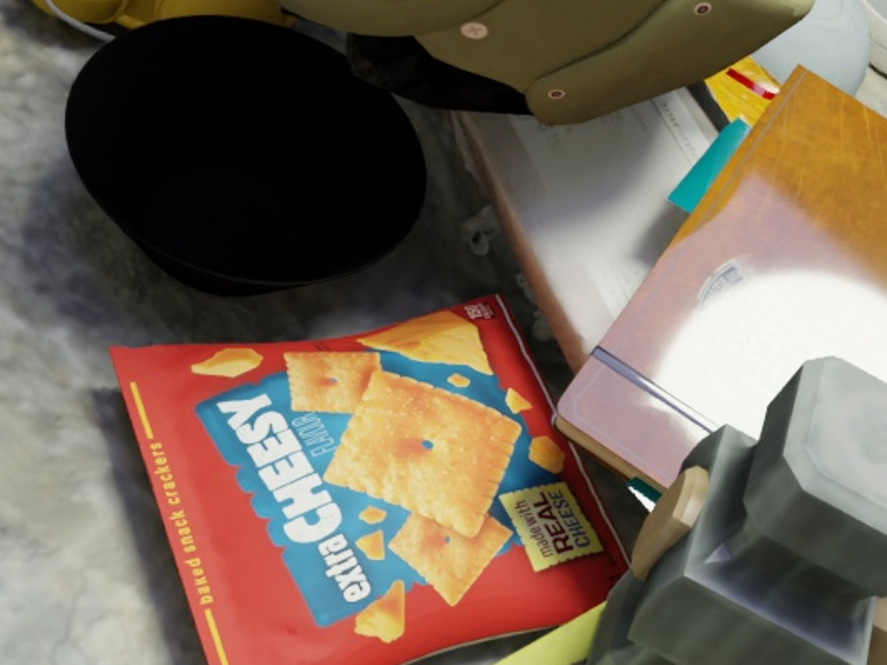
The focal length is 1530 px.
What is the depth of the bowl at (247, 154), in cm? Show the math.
Endpoints: (69, 154), (424, 156)
Actual span ≈ 12.6 cm
Apparent span = sqrt((424 - 69)^2 + (156 - 154)^2) = 355 px
Distance from the camera = focal length * actual span / apparent span = 1530 * 12.6 / 355 = 54.3 cm
